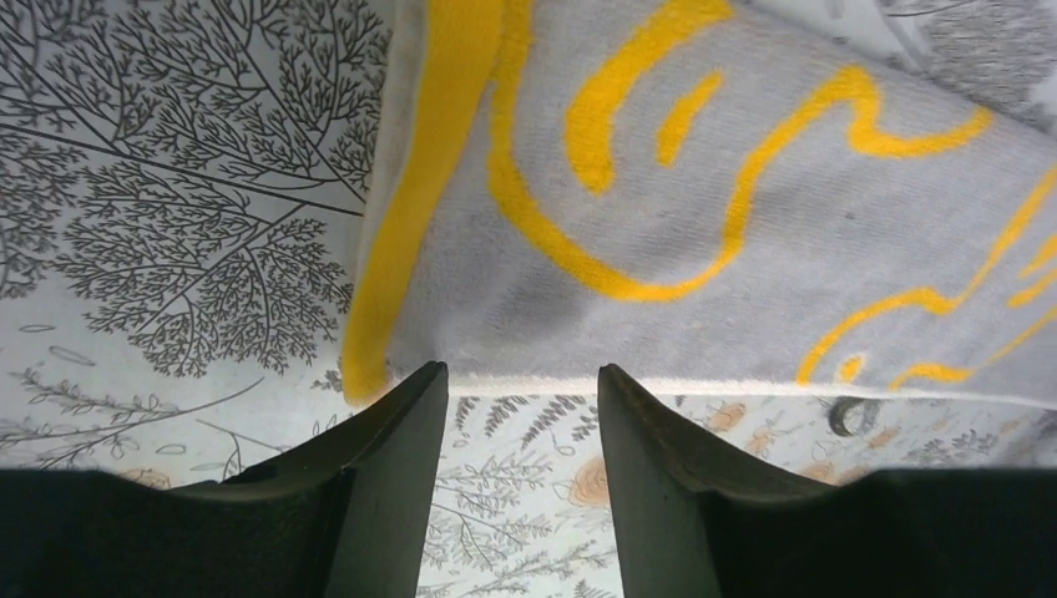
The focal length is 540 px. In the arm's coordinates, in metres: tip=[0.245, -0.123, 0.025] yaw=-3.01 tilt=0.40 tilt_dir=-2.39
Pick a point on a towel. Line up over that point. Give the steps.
Towel: pixel (692, 202)
Spot straight below the gripper: (502, 333)
Gap right in the picture ≈ 0.059 m
Gap up in the picture ≈ 0.035 m
Picture right, in the arm's axes = (cos(yaw), sin(yaw)) = (cos(-3.01), sin(-3.01)) = (-0.991, -0.131)
Picture up, in the arm's axes = (-sin(yaw), cos(yaw)) = (0.131, -0.991)
Move = gap right × picture right + gap up × picture up = 0.059 × (-0.991, -0.131) + 0.035 × (0.131, -0.991) = (-0.054, -0.042) m
Goal = tip + move = (0.245, -0.123) + (-0.054, -0.042) = (0.191, -0.165) m
Distance to move = √((-0.054)² + (-0.042)²) = 0.068 m
Lined up to begin with (within 0.02 m)? 0.068 ≥ 0.02, so no
